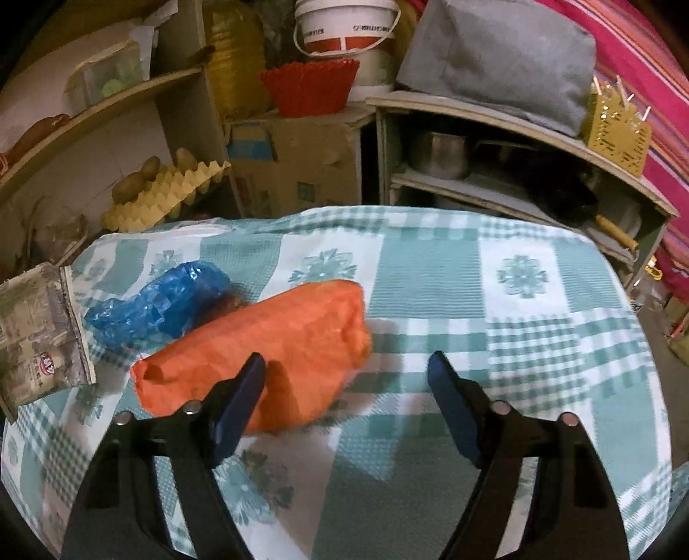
* **more remote of the surface at x=503, y=163 and the surface at x=426, y=384:** the surface at x=503, y=163
* **the surface at x=427, y=239 distance to camera:** 8.0 inches
* **extra camera distance the surface at x=573, y=267 compared to the surface at x=339, y=324:** 2.4 inches
* **measured distance the surface at x=503, y=163 to the surface at x=395, y=179:** 15.0 inches
* **the surface at x=280, y=148 depth from viewpoint:** 19.1 inches
* **the surface at x=395, y=179 camera range:** 23.2 inches
